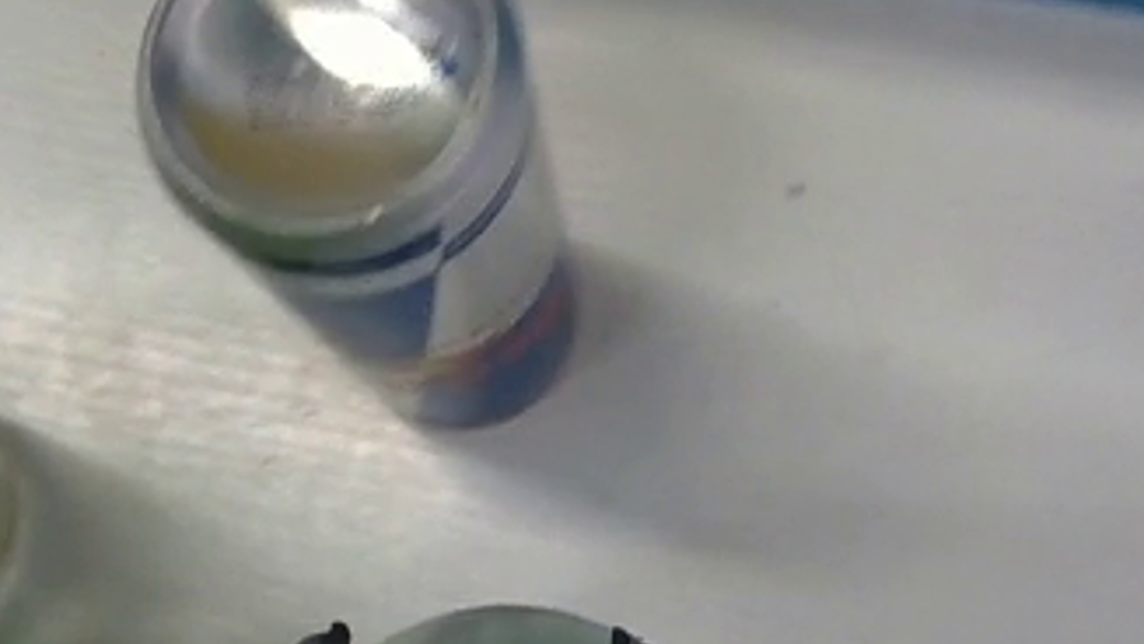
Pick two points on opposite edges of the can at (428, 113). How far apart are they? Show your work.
Real size ≈ 4.8 cm
Endpoints: (263, 279), (520, 21)
Size in the image = √((520 − 263)² + (279 − 21)²) = 364 px
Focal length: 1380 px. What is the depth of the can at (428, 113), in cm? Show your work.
Distance = focal length × real size / size in the image = 1380 × 4.8 / 364 = 18.2 cm
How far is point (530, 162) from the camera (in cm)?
19.3
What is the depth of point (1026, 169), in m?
0.300
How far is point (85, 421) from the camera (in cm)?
31.6
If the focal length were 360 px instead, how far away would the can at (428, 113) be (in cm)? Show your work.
Distance = focal length × real size / size in the image = 360 × 4.8 / 364 = 4.7 cm
